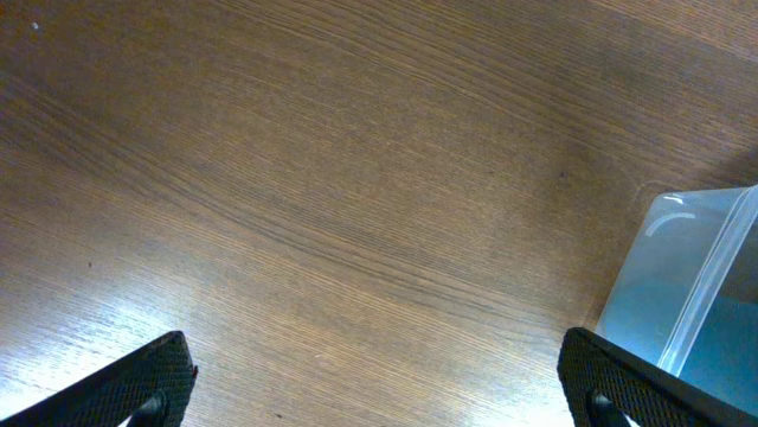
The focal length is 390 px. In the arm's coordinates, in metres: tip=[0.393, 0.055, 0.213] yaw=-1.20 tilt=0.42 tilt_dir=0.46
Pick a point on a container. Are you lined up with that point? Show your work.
Container: pixel (680, 313)
Spot straight below the gripper: (388, 243)
Error right in the picture ≈ 0.161 m
Error up in the picture ≈ -0.024 m
Picture right, in the arm's axes = (cos(yaw), sin(yaw)) = (cos(-1.20), sin(-1.20)) = (0.362, -0.932)
Picture up, in the arm's axes = (-sin(yaw), cos(yaw)) = (0.932, 0.362)
Move = error right × picture right + error up × picture up = 0.161 × (0.362, -0.932) + (-0.024) × (0.932, 0.362) = (0.036, -0.159) m
Goal = tip + move = (0.393, 0.055) + (0.036, -0.159) = (0.429, -0.104) m
Length of the move = √(0.036² + (-0.159)²) = 0.163 m
Lined up (within 0.02 m)? 0.163 ≥ 0.02, so no
